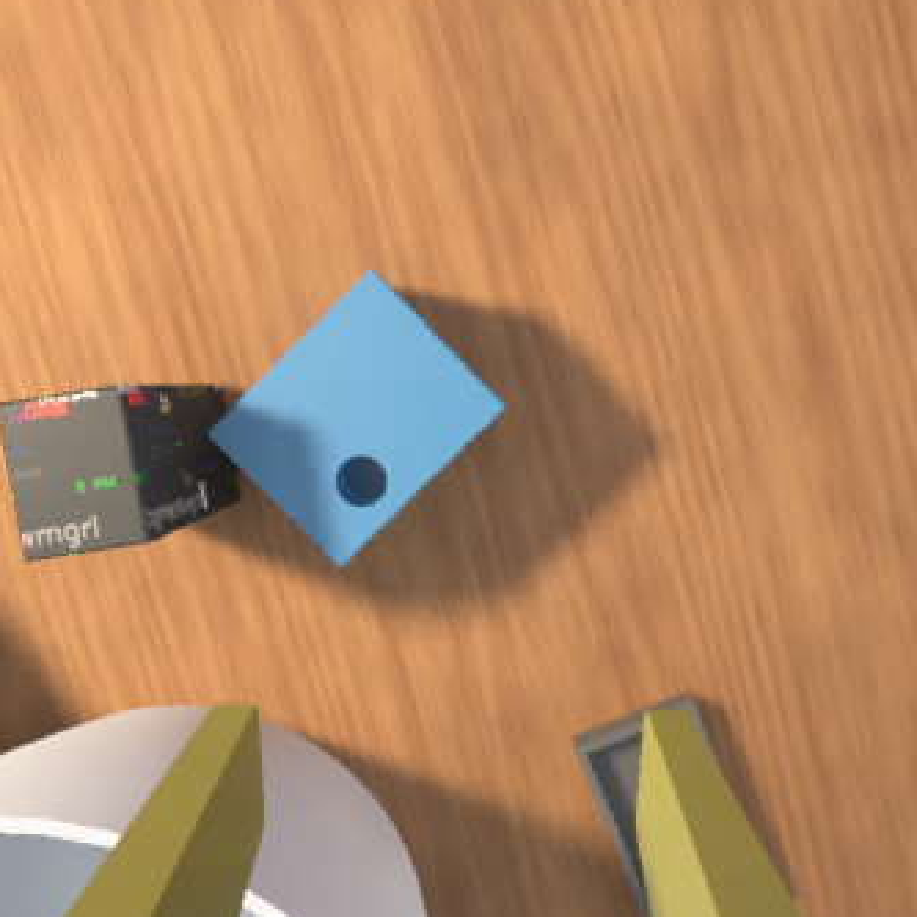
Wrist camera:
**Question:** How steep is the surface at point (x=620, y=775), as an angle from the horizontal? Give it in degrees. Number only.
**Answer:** 0

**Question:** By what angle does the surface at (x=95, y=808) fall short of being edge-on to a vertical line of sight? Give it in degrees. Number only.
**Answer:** 4

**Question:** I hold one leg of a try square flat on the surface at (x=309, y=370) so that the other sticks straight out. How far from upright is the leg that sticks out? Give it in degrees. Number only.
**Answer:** 0

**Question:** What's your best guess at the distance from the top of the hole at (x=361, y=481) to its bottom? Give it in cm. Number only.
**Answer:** 2

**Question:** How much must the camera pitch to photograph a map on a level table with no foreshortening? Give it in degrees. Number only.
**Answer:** 5

